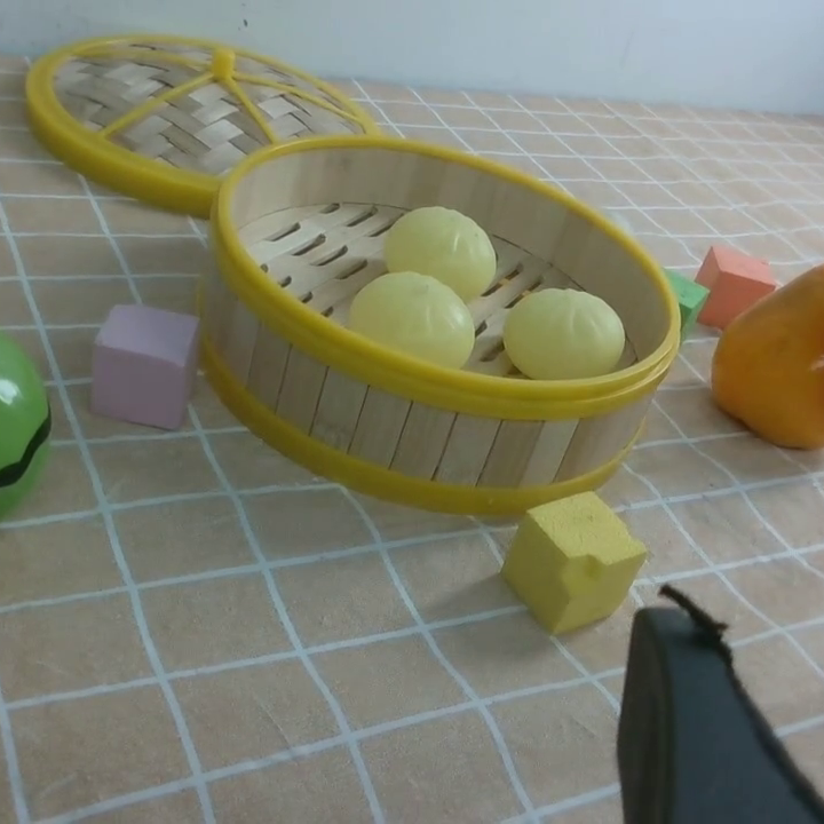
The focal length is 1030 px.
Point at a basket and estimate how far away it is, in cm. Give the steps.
Pixel: (435, 422)
Endpoints: (210, 272), (660, 385)
Span in pixels = sqrt((660 - 210)**2 + (385 - 272)**2) = 464 px
Real span ~ 19.7 cm
Depth = focal length * real span / span in pixels = 1030 * 19.7 / 464 = 43.7 cm
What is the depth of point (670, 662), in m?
0.101
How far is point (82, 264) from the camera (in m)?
0.504
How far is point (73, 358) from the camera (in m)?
0.449
